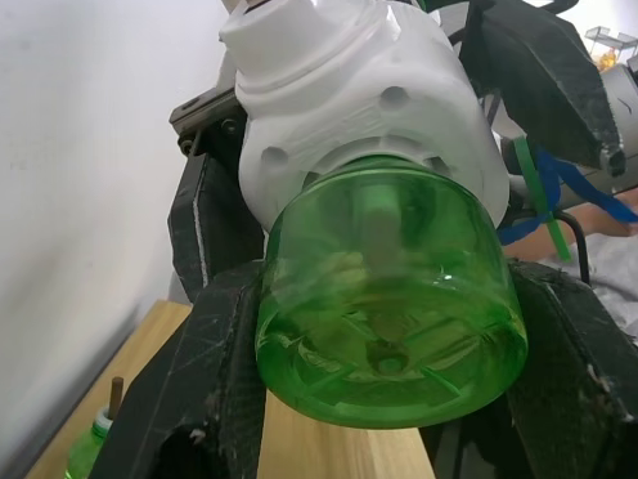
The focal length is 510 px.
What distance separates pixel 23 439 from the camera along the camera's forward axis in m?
0.379

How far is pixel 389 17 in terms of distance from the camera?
9.7 cm

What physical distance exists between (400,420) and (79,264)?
1.238 ft

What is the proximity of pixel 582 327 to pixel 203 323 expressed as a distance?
0.168ft

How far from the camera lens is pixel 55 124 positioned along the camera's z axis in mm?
318

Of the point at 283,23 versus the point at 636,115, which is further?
the point at 636,115

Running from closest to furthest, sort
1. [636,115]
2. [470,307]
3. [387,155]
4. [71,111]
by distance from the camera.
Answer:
[470,307], [387,155], [636,115], [71,111]

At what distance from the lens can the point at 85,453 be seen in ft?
1.053

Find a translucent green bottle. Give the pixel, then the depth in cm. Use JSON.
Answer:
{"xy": [385, 296], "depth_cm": 7.8}

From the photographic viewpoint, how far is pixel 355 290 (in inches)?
3.08

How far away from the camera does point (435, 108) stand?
95 mm

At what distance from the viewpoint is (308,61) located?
0.097 m

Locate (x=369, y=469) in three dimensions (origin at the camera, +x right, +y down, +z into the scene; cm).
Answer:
(3.8, 17.2, 38.4)

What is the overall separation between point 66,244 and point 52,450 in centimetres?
13.9

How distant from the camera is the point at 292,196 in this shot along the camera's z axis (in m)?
0.108

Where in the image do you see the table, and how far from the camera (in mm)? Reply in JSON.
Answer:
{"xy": [346, 477], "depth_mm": 371}

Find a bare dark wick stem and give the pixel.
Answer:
(116, 397)

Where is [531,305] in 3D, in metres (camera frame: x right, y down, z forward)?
(0.032, 0.010, 0.075)

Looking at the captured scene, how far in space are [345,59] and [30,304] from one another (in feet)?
1.058

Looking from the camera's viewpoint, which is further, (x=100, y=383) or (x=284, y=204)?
(x=100, y=383)
